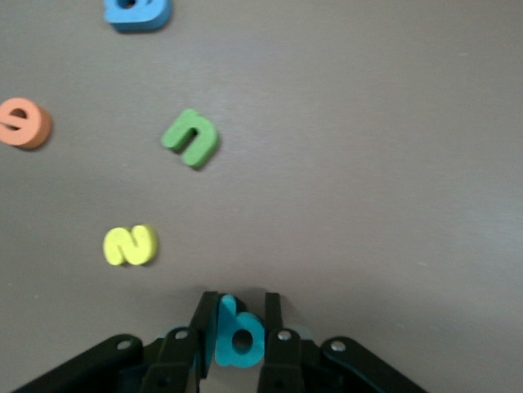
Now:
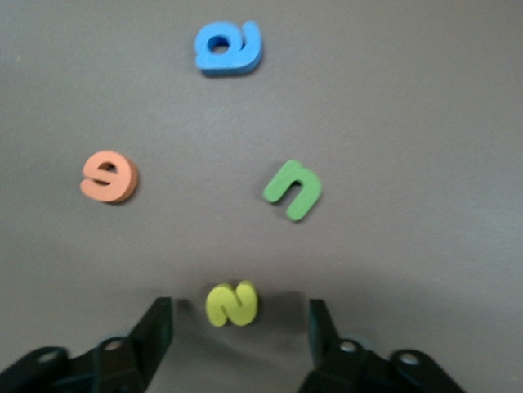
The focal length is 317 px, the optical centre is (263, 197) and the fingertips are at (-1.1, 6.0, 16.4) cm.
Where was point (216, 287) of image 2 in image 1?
[114, 228]
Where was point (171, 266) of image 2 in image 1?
[76, 209]
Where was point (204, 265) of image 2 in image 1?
[107, 209]
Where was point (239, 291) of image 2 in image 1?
[135, 231]
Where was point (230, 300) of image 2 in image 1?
[126, 240]
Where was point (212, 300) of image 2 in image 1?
[109, 240]
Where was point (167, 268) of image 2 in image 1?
[72, 211]
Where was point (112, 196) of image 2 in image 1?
[21, 141]
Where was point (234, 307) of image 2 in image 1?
[130, 247]
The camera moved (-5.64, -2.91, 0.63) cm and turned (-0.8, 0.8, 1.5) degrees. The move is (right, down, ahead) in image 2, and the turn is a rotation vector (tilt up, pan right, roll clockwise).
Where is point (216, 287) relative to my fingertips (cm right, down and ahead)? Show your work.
In image 1: (114, 228)
Lens distortion: small
Without the rotation = (114, 228) rotated by (0.8, -0.8, -1.5) degrees = (110, 228)
Parallax in x = 110 − 216 = -106 px
Pixels from centre = 110 − 263 = -153 px
Depth = (focal length × move right − pixels from centre × move ahead) ÷ parallax = (317 × (-5.64) − (-153) × 0.63) ÷ (-106) = (-1787.88 − (-96.39)) ÷ (-106) = -1691.49 ÷ (-106) = 16.0 cm
Right of the camera = (x − centre x) × depth ÷ focal length = (216 − 263) × 16.0 ÷ 317 = -2.4 cm
Down from the camera = (y − centre y) × depth ÷ focal length = (287 − 197) × 16.0 ÷ 317 = 4.5 cm
From the fingertips = (right, down, depth) − fingertips = (-2.4, 4.5, 16.0) − (-1.1, 6.0, 16.4) = (-1.3, -1.5, -0.4) cm
Would the fingertips close on that exact spot? maybe
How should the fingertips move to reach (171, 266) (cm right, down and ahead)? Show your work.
In image 1: (76, 209)
Lens distortion: small
Without the rotation = (76, 209) rotated by (0.8, -0.8, -1.5) degrees = (70, 210)
Parallax in x = 70 − 171 = -101 px
Pixels from centre = 70 − 263 = -193 px
Depth = (focal length × move right − pixels from centre × move ahead) ÷ parallax = (317 × (-5.64) − (-193) × 0.63) ÷ (-101) = (-1787.88 − (-121.59)) ÷ (-101) = -1666.29 ÷ (-101) = 16.5 cm
Right of the camera = (x − centre x) × depth ÷ focal length = (171 − 263) × 16.5 ÷ 317 = -4.8 cm
Down from the camera = (y − centre y) × depth ÷ focal length = (266 − 197) × 16.5 ÷ 317 = 3.6 cm
From the fingertips = (right, down, depth) − fingertips = (-4.8, 3.6, 16.5) − (-1.1, 6.0, 16.4) = (-3.7, -2.4, 0.1) cm
Would the fingertips close on that exact spot? no
